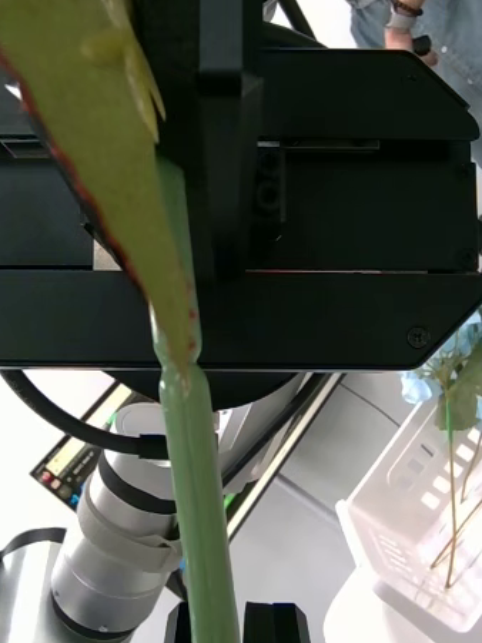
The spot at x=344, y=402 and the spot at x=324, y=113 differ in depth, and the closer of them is the spot at x=324, y=113.
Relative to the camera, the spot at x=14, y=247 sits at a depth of 0.11 m.
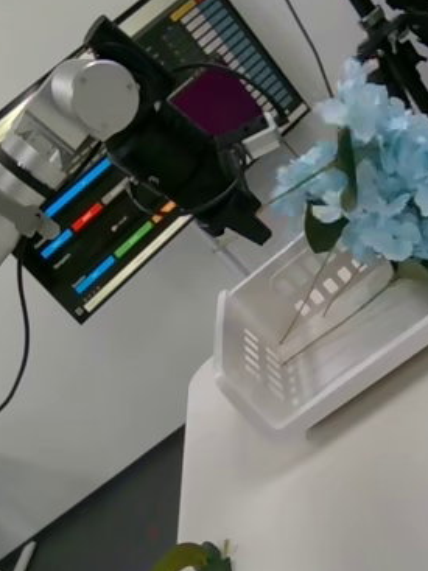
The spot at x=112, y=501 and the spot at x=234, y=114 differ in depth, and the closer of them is the spot at x=234, y=114.
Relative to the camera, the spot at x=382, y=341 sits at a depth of 0.69 m.
